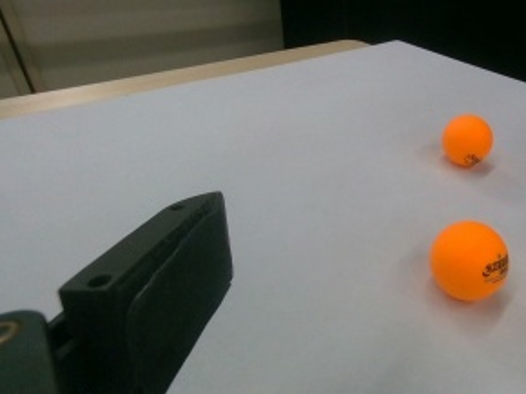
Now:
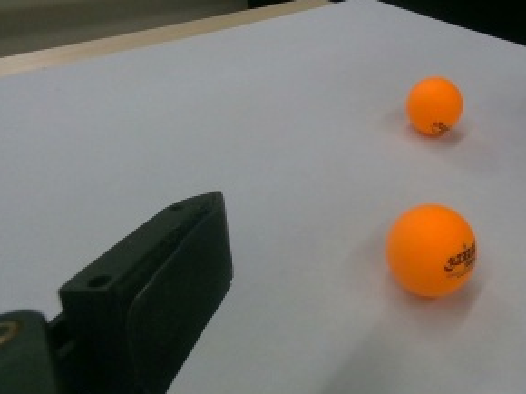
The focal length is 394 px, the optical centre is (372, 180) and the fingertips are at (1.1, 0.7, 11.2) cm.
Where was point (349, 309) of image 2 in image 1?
[395, 309]
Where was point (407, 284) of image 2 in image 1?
[448, 288]
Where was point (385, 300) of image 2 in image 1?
[426, 303]
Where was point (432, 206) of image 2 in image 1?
[470, 222]
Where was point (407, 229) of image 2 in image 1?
[449, 240]
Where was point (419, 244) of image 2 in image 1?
[460, 253]
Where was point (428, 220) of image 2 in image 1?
[468, 233]
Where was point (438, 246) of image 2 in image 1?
[476, 254]
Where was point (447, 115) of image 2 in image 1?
[479, 148]
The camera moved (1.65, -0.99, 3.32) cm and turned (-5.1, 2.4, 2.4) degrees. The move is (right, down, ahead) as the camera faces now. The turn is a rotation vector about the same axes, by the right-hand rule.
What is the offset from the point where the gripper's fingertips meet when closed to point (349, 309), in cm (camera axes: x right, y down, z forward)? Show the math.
In image 1: (395, 309)
Lens distortion: small
Without the rotation = (395, 309) rotated by (5.1, -2.4, -2.4) degrees = (383, 270)
Parallax in y = 270 - 309 = -39 px
Pixels from centre = 270 - 180 = 90 px
Depth = (focal length × move down - pixels from centre × move ahead) / parallax = (394 × (-0.99) - 90 × 3.32) / (-39) = (-390.06 - 298.8) / (-39) = -688.86 / (-39) = 17.7 cm
Right of the camera = (x - centre x) × depth / focal length = (349 - 372) × 17.7 / 394 = -1.0 cm
Down from the camera = (y - centre y) × depth / focal length = (309 - 180) × 17.7 / 394 = 5.8 cm
From the fingertips = (right, down, depth) - fingertips = (-1.0, 5.8, 17.7) - (1.1, 0.7, 11.2) = (-2.1, 5.1, 6.5) cm
If I closed now, would that point be between the fingertips? no
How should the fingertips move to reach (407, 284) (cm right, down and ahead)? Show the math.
In image 1: (448, 288)
Lens distortion: small
Without the rotation = (448, 288) rotated by (5.1, -2.4, -2.4) degrees = (433, 248)
Parallax in y = 248 - 284 = -36 px
Pixels from centre = 248 - 180 = 68 px
Depth = (focal length × move down - pixels from centre × move ahead) / parallax = (394 × (-0.99) - 68 × 3.32) / (-36) = (-390.06 - 225.76) / (-36) = -615.82 / (-36) = 17.1 cm
Right of the camera = (x - centre x) × depth / focal length = (407 - 372) × 17.1 / 394 = 1.5 cm
Down from the camera = (y - centre y) × depth / focal length = (284 - 180) × 17.1 / 394 = 4.5 cm
From the fingertips = (right, down, depth) - fingertips = (1.5, 4.5, 17.1) - (1.1, 0.7, 11.2) = (0.4, 3.8, 5.9) cm
If I closed now, would that point be between the fingertips? no
